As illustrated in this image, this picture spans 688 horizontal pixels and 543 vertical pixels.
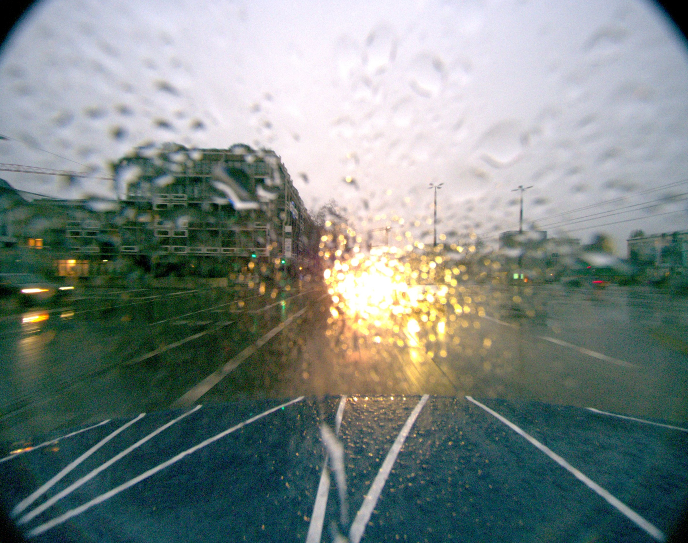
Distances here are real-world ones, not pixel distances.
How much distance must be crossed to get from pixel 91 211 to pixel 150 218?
38.3 feet

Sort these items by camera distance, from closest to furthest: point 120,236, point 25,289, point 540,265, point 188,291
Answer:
point 25,289 < point 188,291 < point 120,236 < point 540,265

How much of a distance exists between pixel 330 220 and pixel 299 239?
27.9 feet

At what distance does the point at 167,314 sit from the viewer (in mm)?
9755

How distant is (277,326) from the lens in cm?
757

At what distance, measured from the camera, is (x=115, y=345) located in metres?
5.72

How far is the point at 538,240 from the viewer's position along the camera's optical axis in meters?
62.9

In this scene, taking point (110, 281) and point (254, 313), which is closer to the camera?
point (254, 313)

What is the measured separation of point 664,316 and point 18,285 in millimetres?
26925

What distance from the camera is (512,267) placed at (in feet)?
208

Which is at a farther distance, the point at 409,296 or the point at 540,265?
the point at 540,265

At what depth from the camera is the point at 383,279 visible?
37.2 meters

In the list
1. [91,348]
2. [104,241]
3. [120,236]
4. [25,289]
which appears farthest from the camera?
[104,241]

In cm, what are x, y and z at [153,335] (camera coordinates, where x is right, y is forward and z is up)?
(-538, 677, -172)

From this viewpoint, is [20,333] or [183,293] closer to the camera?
[20,333]

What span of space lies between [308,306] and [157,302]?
327 inches

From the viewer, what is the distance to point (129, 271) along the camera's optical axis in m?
40.4

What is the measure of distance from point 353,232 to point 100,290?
162ft

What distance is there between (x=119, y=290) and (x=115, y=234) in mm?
31968

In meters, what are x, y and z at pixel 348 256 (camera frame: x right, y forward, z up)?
(0.74, 60.75, 4.37)

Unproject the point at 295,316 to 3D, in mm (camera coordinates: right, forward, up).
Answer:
(-1870, 8955, -1583)

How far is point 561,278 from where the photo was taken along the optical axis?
44.3 m

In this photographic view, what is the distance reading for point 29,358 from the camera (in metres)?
4.82
